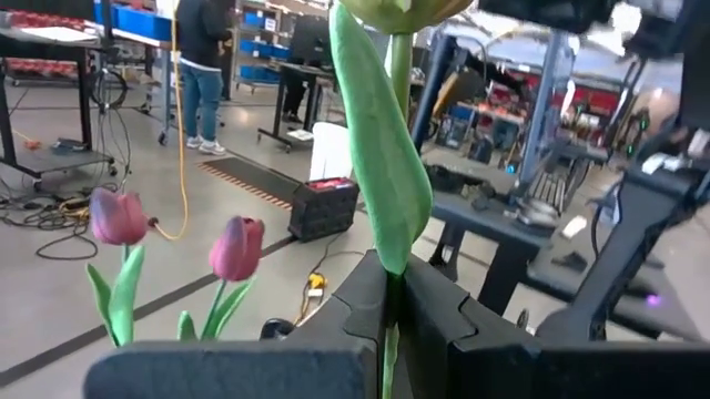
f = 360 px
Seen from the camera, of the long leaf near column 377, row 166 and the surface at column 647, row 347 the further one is the long leaf near column 377, row 166.
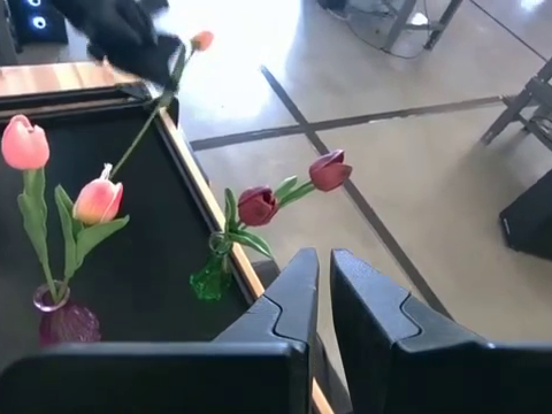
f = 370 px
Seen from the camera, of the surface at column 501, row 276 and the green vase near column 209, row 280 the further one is the surface at column 501, row 276.
